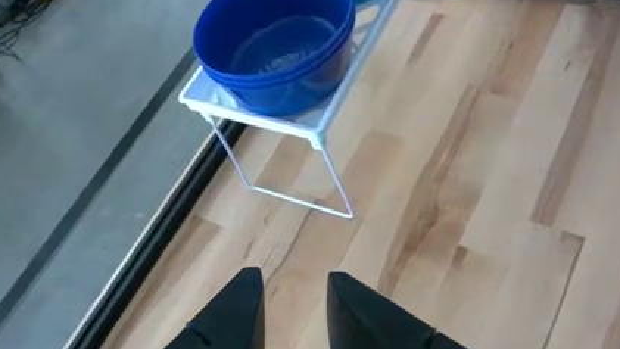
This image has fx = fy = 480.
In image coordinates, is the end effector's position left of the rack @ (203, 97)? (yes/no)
No
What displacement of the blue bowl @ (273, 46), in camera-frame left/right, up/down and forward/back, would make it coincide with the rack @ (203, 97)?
Left by 57 mm, down by 42 mm, forward by 3 mm
